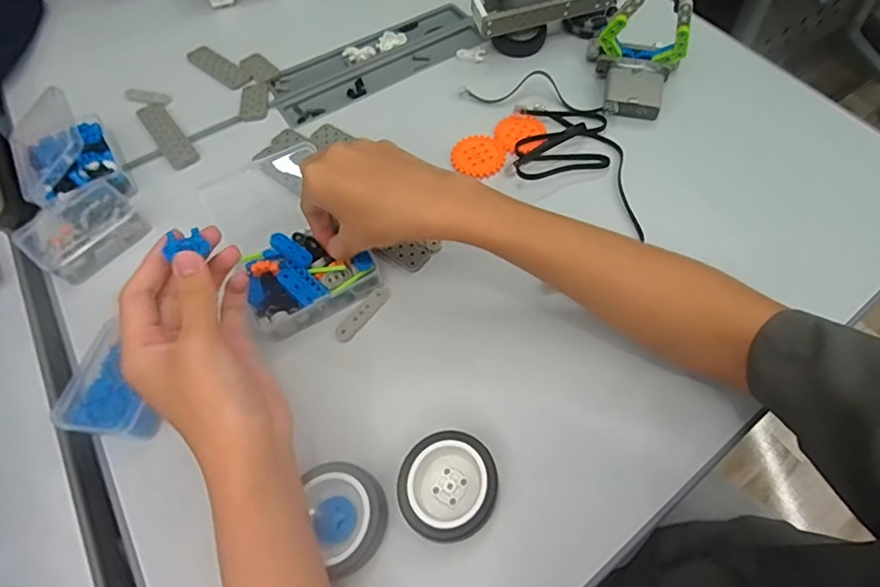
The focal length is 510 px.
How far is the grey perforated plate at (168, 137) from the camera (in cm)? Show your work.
Edges: (147, 104), (188, 167)
Actual span: about 7.2 cm
Apparent span = sqrt((188 - 147)^2 + (167 - 104)^2) = 75 px
Distance from the camera = focal length * actual span / apparent span = 510 * 7.2 / 75 = 49.0 cm
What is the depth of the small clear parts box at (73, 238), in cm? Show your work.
Edges: (38, 266), (128, 198)
Actual span: about 9.3 cm
Apparent span = sqrt((128 - 38)^2 + (266 - 198)^2) = 113 px
Distance from the camera = focal length * actual span / apparent span = 510 * 9.3 / 113 = 42.0 cm
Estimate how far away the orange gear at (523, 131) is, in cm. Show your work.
Edges: (493, 132), (546, 132)
Actual span: about 5.2 cm
Apparent span = 546 - 493 = 53 px
Distance from the camera = focal length * actual span / apparent span = 510 * 5.2 / 53 = 50.0 cm
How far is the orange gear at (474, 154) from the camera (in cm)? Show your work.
Edges: (450, 156), (506, 156)
Actual span: about 5.4 cm
Apparent span = 506 - 450 = 56 px
Distance from the camera = focal length * actual span / apparent span = 510 * 5.4 / 56 = 49.2 cm
